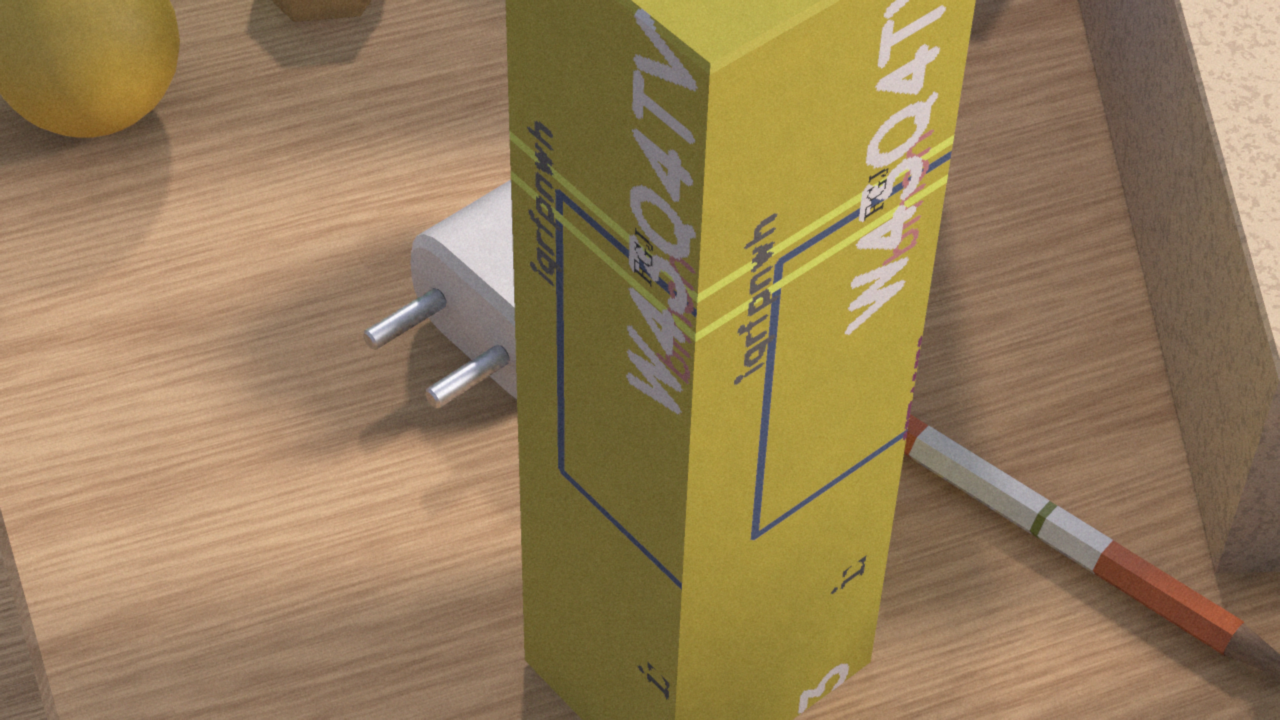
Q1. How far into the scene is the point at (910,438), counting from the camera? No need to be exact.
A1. It's 47 centimeters away.

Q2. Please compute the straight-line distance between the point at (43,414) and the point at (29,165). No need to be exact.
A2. approx 7 centimeters

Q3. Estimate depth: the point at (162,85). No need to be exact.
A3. Depth: 51 centimeters.

